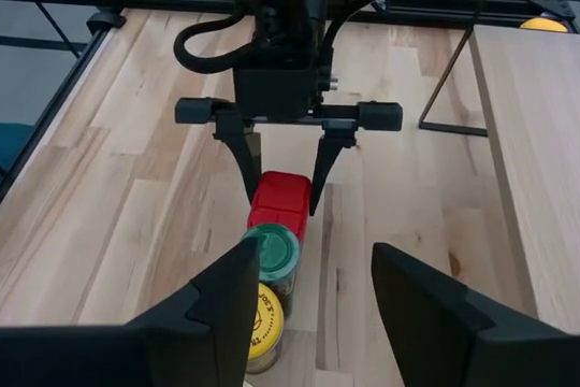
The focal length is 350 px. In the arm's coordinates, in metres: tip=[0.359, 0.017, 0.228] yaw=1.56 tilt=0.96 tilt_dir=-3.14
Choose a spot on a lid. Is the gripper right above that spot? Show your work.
Lid: pixel (267, 327)
Going straight down, the gripper lands at: (300, 370)
Offset right in the image ≈ -0.023 m
Offset up in the image ≈ 0.009 m
Image right, in the arm's axes = (cos(yaw), sin(yaw)) = (cos(1.56), sin(1.56)) = (0.011, 1.000)
Image up, in the arm's axes = (-sin(yaw), cos(yaw)) = (-1.000, 0.011)
Move = offset right * image right + offset up * image up = -0.023 * (0.011, 1.000) + 0.009 * (-1.000, 0.011) = (-0.009, -0.023) m
Target = tip + move = (0.359, 0.017) + (-0.009, -0.023) = (0.350, -0.006) m
Distance to move = sqrt((-0.009)^2 + (-0.023)^2) = 0.025 m
Lined up (within 0.02 m)? 0.025 >= 0.02, so no
